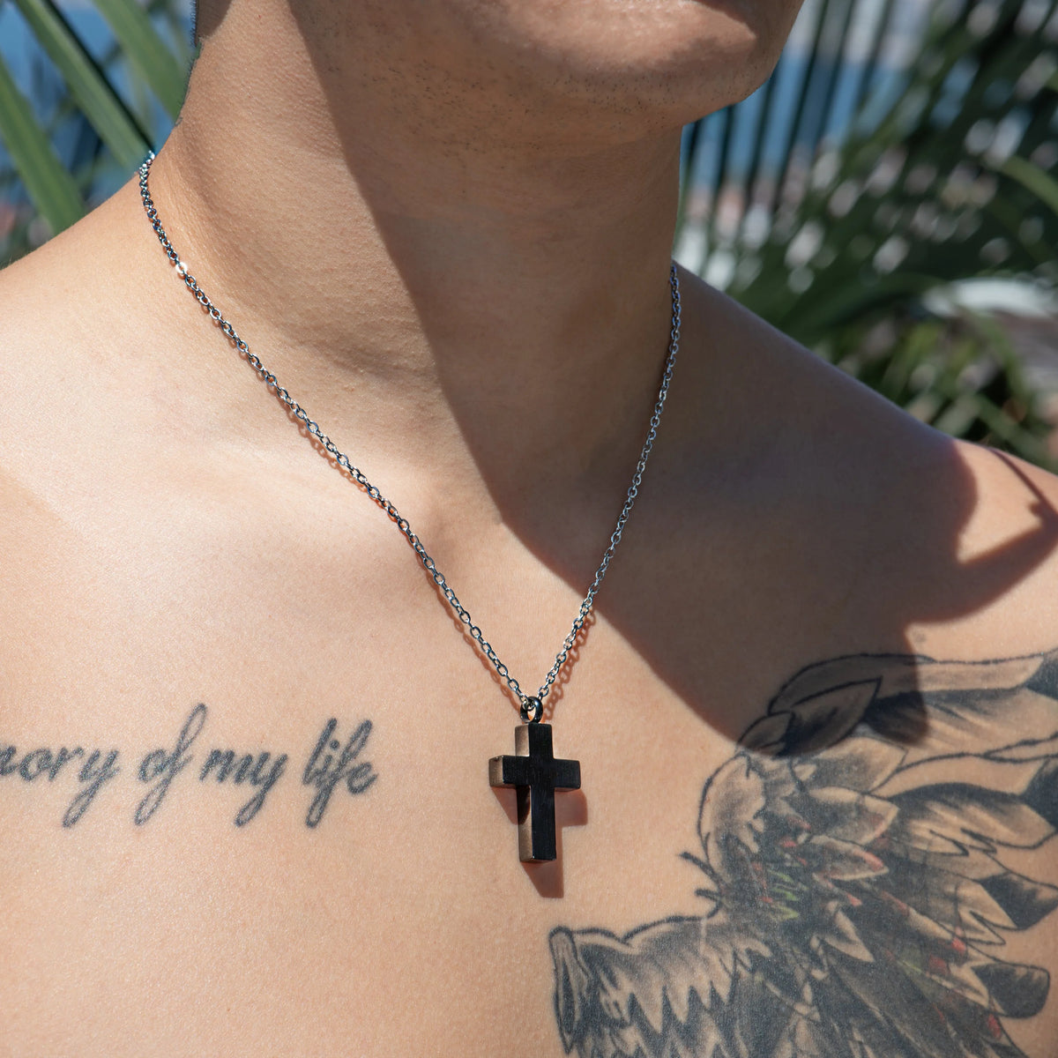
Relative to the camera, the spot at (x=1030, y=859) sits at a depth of 0.457 m.
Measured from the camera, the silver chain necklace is 0.442 m away.
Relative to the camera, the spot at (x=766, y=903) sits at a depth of 0.437 m.
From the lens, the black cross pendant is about 0.424 m away.
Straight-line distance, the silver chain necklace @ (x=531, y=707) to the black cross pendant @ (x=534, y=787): 0.025 m.
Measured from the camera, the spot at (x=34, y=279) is 0.452 m away.
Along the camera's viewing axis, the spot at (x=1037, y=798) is 0.464 m out.
